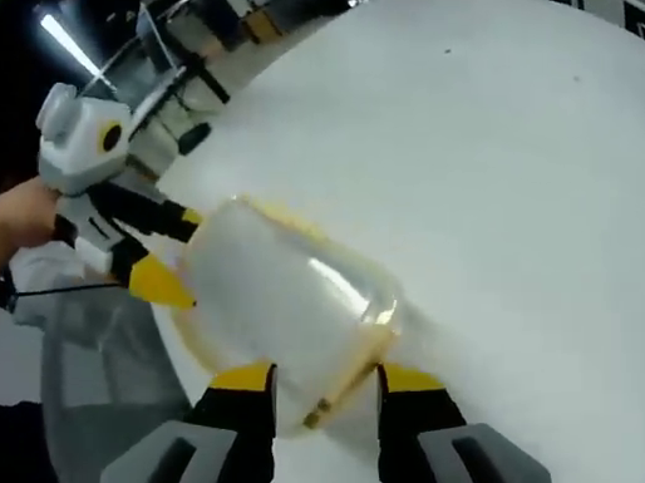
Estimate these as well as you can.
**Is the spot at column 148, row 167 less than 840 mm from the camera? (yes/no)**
No

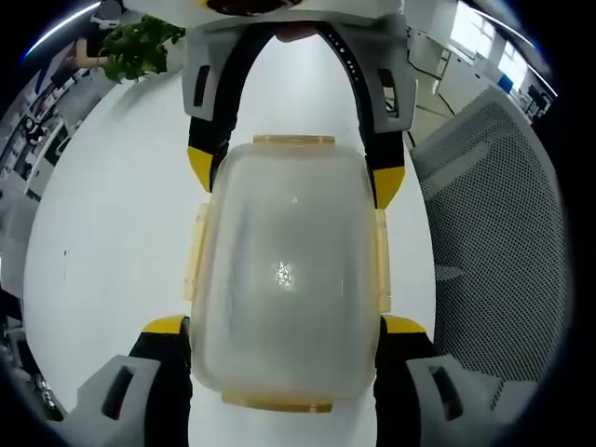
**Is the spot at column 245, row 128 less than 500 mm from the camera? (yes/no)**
Yes

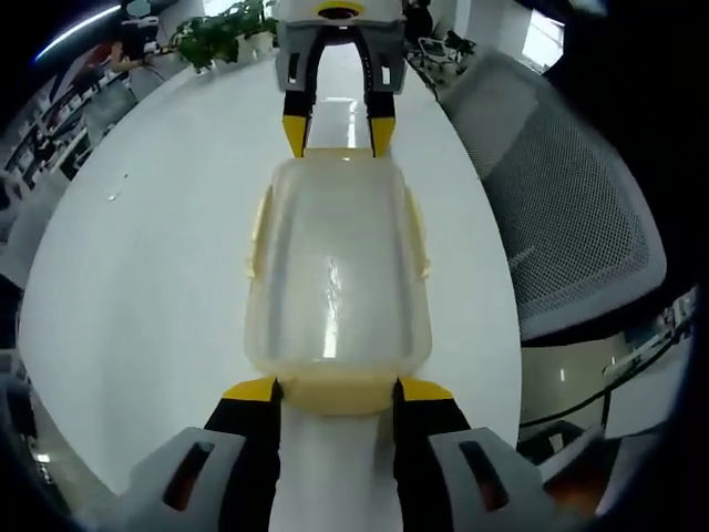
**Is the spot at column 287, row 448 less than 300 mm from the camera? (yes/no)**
Yes

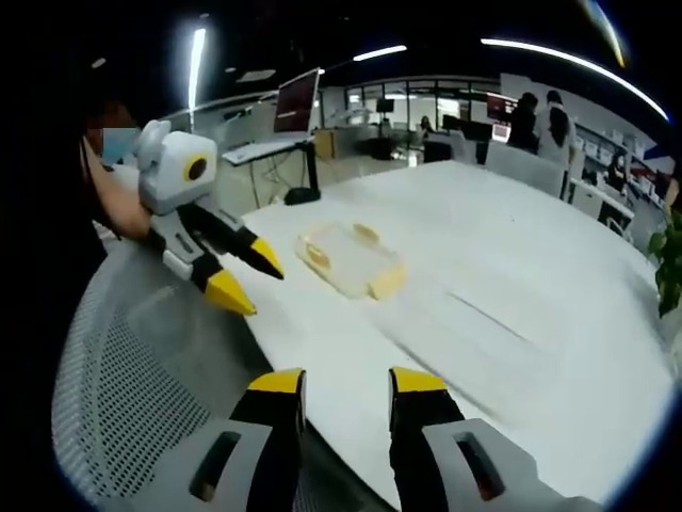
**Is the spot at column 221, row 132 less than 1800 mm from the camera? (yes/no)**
No

